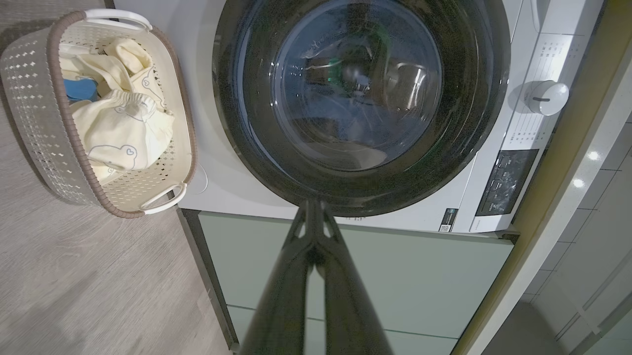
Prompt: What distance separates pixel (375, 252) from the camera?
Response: 0.586 metres.

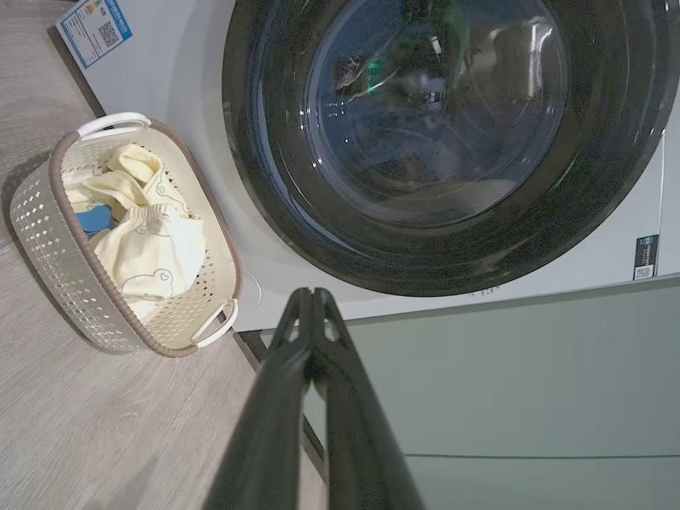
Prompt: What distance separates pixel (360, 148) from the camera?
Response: 0.477 metres.

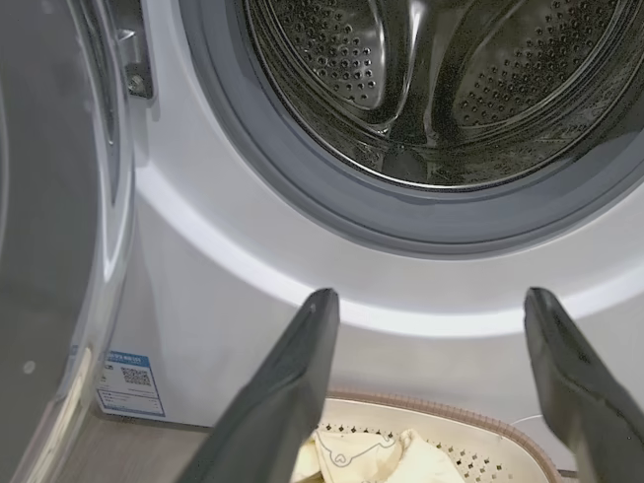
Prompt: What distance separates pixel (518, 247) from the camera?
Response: 0.357 metres.

